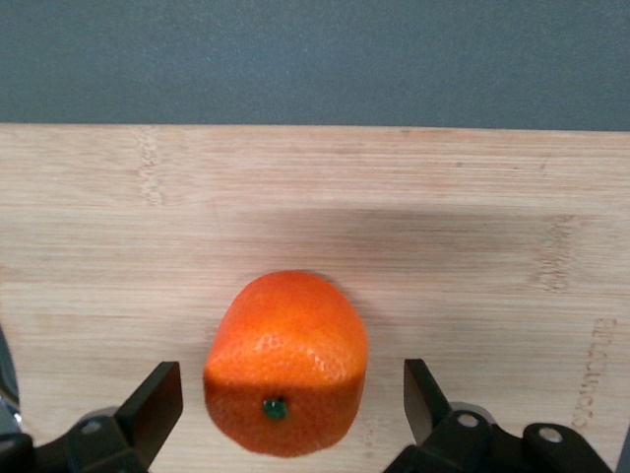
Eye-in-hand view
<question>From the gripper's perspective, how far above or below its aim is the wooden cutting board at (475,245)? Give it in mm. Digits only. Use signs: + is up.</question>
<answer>+59</answer>
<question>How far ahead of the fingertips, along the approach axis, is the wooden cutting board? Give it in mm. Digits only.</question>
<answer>13</answer>
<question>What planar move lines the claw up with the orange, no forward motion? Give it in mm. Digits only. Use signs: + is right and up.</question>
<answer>(+0, +24)</answer>
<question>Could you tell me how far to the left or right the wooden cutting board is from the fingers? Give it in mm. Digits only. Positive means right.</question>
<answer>+82</answer>
